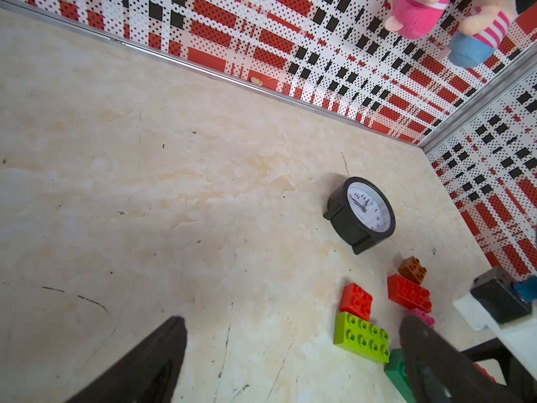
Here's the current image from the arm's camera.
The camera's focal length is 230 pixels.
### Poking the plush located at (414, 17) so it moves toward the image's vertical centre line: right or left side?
Right.

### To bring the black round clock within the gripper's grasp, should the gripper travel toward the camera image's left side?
No.

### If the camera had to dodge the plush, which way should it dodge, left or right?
Left.

